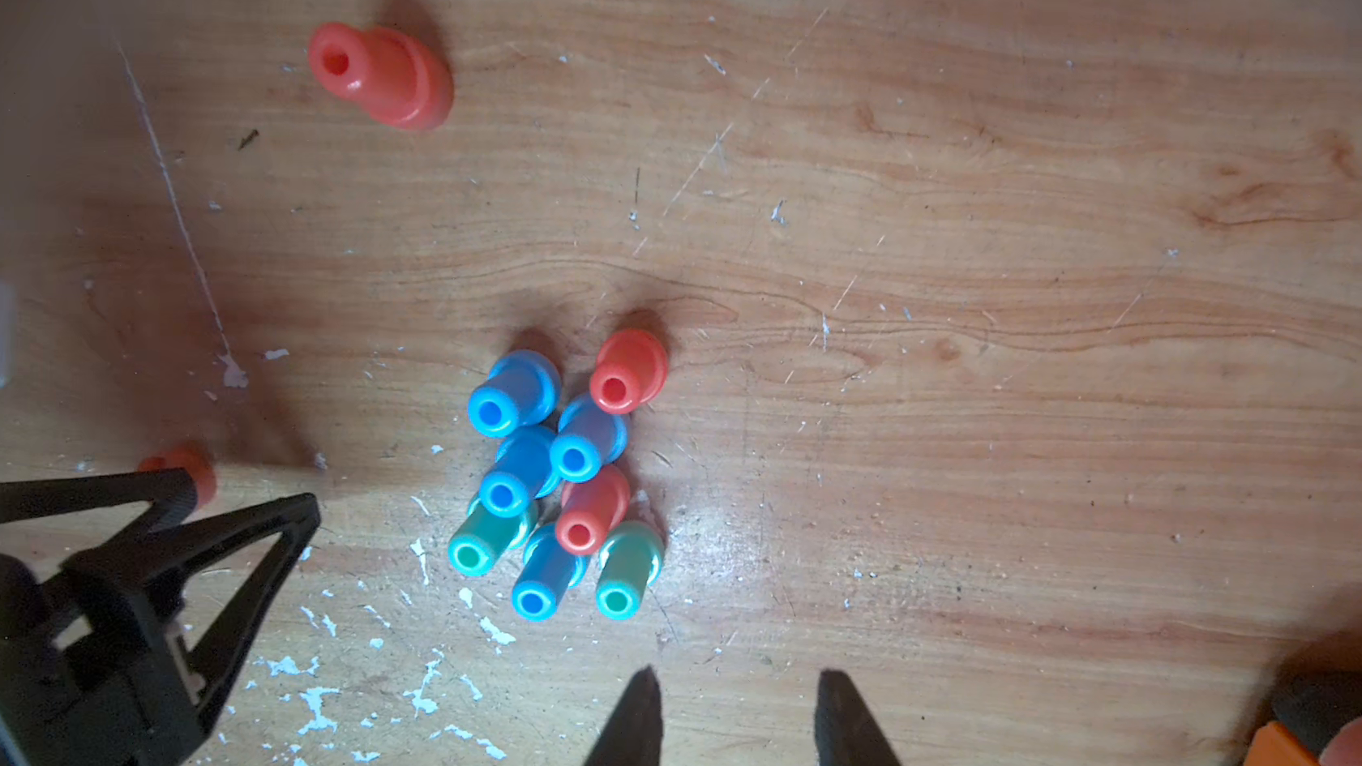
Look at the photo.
- Give me the width of the red cap at (374, 68), please. [cm] Number only.
= 2.5
- What's the camera's distance to the red cap at (374, 68) in cm? Number only.
= 15.4
